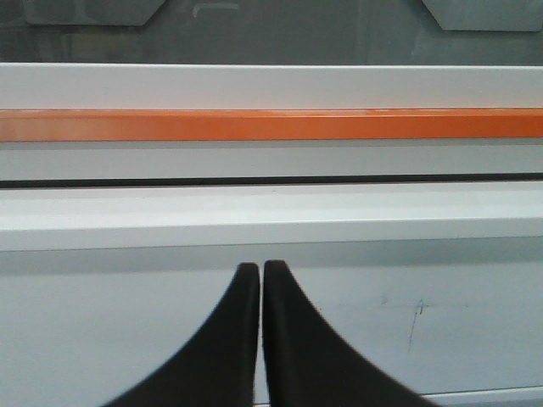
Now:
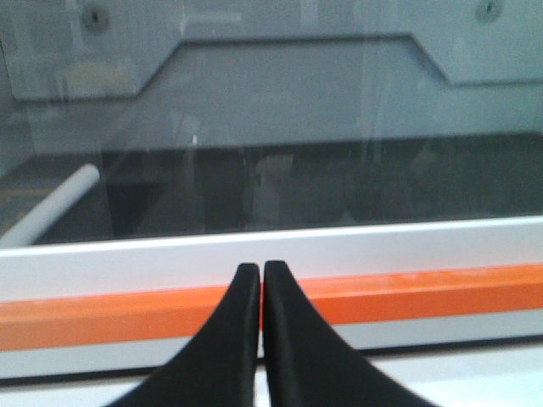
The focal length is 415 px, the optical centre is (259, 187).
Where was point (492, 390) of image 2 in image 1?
[446, 203]
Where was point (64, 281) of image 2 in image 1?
[96, 94]
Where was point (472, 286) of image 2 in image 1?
[433, 114]
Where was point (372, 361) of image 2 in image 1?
[349, 186]
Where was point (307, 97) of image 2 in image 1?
[307, 34]
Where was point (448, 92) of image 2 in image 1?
[441, 37]
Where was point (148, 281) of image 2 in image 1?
[165, 99]
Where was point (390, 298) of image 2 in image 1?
[365, 120]
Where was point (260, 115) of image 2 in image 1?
[262, 51]
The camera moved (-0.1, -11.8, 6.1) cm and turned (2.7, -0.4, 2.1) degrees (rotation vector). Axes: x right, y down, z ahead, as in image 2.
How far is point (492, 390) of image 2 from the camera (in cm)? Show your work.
In image 1: (446, 203)
Lens distortion: small
With the camera's turn undone = (446, 203) rotated by (-2.7, 0.4, -2.1) degrees = (451, 216)
Parallax in y = 216 - 390 = -174 px
Pixels from centre = 216 - 187 = 29 px
Depth = (focal length * move down - pixels from centre * move ahead) / parallax = (415 * (-11.8) - 29 * 6.1) / (-174) = (-4897 - 176.9) / (-174) = -5073.9 / (-174) = 29.2 cm
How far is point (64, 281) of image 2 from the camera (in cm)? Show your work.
In image 1: (96, 94)
Lens distortion: small
With the camera's turn undone = (96, 94) rotated by (-2.7, 0.4, -2.1) degrees = (98, 120)
Parallax in y = 120 - 281 = -161 px
Pixels from centre = 120 - 187 = -67 px
Depth = (focal length * move down - pixels from centre * move ahead) / parallax = (415 * (-11.8) - (-67) * 6.1) / (-161) = (-4897 - (-408.7)) / (-161) = -4488.3 / (-161) = 27.9 cm
